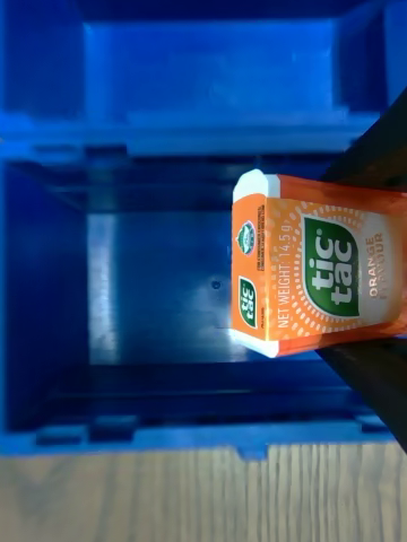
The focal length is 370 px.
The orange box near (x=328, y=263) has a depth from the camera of 7.5 cm.
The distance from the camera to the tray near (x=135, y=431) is 10.9 cm.
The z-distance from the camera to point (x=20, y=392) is 11.7 cm.
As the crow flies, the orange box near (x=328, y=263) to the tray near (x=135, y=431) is 7.6 cm.
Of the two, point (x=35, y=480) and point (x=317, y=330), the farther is point (x=35, y=480).
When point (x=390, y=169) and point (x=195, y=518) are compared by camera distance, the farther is point (x=195, y=518).
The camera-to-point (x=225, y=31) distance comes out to 19.3 cm.
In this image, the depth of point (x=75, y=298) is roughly 17.0 cm.
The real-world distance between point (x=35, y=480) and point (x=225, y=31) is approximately 25.9 cm.
